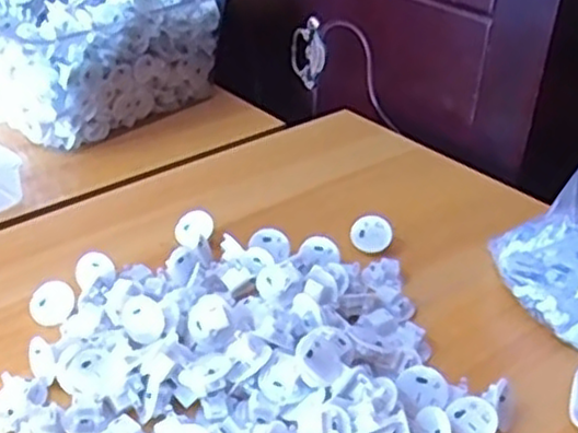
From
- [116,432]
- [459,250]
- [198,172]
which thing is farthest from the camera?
[198,172]

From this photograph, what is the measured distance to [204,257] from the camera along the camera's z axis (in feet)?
1.987

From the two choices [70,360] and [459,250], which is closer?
[70,360]

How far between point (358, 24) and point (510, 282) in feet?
1.424

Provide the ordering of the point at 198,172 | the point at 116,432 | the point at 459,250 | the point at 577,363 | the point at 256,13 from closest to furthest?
the point at 116,432
the point at 577,363
the point at 459,250
the point at 198,172
the point at 256,13

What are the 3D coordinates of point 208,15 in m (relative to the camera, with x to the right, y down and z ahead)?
(-0.100, -0.248, 0.949)

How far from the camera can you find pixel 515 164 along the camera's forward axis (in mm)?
803

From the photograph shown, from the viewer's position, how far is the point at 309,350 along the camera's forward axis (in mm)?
477

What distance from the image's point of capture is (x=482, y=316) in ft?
1.961

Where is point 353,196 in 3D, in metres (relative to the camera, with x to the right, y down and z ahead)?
(0.059, -0.019, 0.718)

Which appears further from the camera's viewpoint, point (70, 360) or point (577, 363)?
point (577, 363)

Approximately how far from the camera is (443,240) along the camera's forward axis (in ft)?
2.215

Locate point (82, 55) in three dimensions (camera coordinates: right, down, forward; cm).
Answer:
(-22.5, -17.7, 82.8)

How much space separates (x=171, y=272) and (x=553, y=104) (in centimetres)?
83.6

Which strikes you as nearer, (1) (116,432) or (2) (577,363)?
(1) (116,432)

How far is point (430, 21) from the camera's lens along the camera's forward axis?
2.680 ft

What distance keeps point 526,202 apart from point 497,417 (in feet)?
0.998

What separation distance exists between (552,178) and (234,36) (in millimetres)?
554

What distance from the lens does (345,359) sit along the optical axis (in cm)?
49.9

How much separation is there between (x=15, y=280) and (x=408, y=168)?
0.390 metres

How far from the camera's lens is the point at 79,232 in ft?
2.296

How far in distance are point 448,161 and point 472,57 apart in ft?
0.352

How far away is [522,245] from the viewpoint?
0.589 meters
